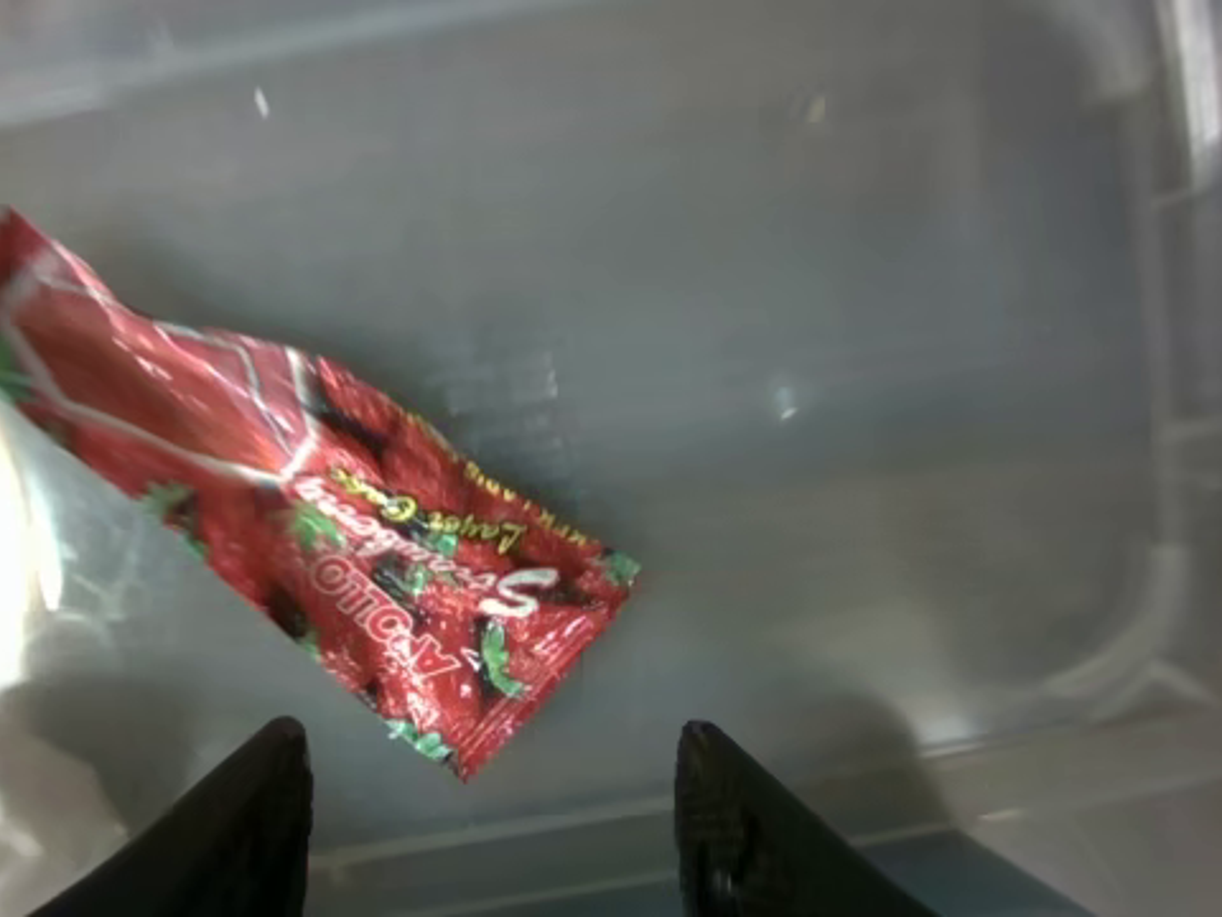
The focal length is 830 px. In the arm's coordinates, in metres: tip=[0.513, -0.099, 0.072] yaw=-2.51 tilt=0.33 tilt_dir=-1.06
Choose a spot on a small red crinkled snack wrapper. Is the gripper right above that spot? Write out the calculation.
Small red crinkled snack wrapper: at (439, 589)
Where the gripper would land: (479, 617)
Error right in the image ≈ -0.007 m
Error up in the image ≈ 0.005 m
Image right, in the arm's axes = (cos(yaw), sin(yaw)) = (cos(-2.51), sin(-2.51)) = (-0.807, -0.590)
Image up, in the arm's axes = (-sin(yaw), cos(yaw)) = (0.590, -0.807)
Move = error right × image right + error up × image up = -0.007 × (-0.807, -0.590) + 0.005 × (0.590, -0.807) = (0.009, 0.000) m
Target = tip + move = (0.513, -0.099) + (0.009, 0.000) = (0.522, -0.099) m
Distance to move = √(0.009² + 0.000²) = 0.009 m
Lined up (within 0.02 m)? 0.009 < 0.02, so yes
